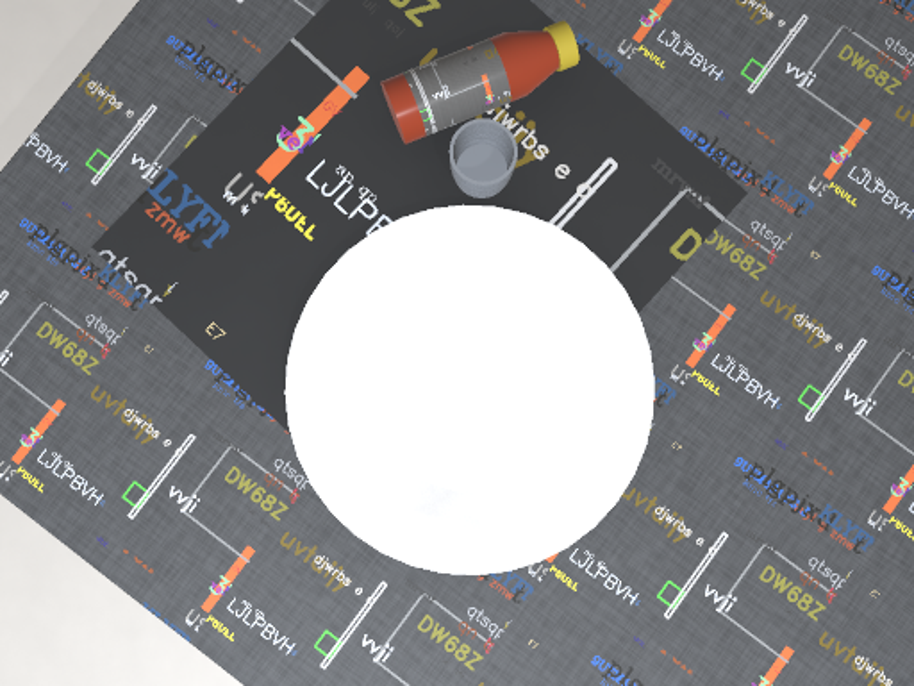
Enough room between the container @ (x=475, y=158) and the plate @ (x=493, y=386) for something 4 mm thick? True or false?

true

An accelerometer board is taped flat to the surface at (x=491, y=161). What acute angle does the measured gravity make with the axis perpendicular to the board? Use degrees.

1

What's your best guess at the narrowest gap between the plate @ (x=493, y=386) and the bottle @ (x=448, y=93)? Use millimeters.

48

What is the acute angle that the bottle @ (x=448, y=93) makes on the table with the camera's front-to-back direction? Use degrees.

68

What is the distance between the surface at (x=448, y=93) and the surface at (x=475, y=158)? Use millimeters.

52

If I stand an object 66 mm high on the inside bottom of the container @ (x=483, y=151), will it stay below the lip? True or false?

false

